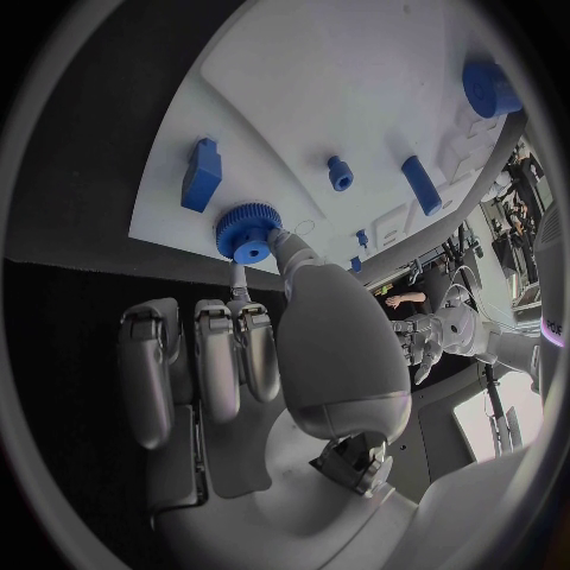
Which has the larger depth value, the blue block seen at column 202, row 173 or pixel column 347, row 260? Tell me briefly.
Farther: pixel column 347, row 260
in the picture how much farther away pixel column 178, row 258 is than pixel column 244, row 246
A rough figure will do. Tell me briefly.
Looks like 1 in.
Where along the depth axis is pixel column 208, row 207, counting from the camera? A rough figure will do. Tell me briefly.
Roughly 4 in.
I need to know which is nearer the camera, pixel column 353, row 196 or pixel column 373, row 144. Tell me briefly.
Pretty sure it's pixel column 373, row 144.
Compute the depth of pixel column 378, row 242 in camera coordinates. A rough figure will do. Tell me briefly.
Estimated at 9 in.
